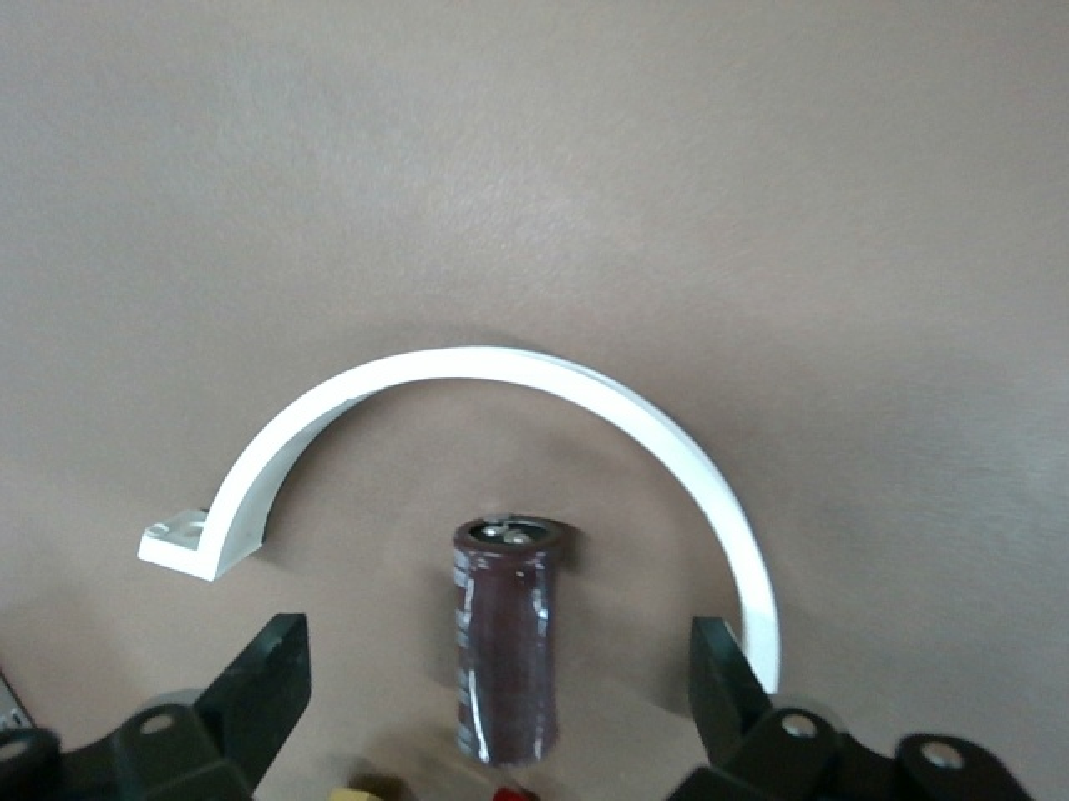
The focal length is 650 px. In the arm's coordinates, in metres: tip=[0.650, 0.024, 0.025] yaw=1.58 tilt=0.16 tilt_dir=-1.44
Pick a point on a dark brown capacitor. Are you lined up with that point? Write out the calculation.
Dark brown capacitor: pixel (506, 643)
Spot straight below the gripper: (501, 646)
Error right in the image ≈ 0.001 m
Error up in the image ≈ 0.000 m
Image right, in the arm's axes = (cos(yaw), sin(yaw)) = (cos(1.58), sin(1.58)) = (-0.009, 1.000)
Image up, in the arm's axes = (-sin(yaw), cos(yaw)) = (-1.000, -0.009)
Move = error right * image right + error up * image up = 0.001 * (-0.009, 1.000) + 0.000 * (-1.000, -0.009) = (0.000, 0.001) m
New position = tip + move = (0.650, 0.024) + (0.000, 0.001) = (0.650, 0.025) m
Distance to move = sqrt(0.000^2 + 0.001^2) = 0.001 m
Lined up (within 0.02 m)? 0.001 < 0.02, so yes
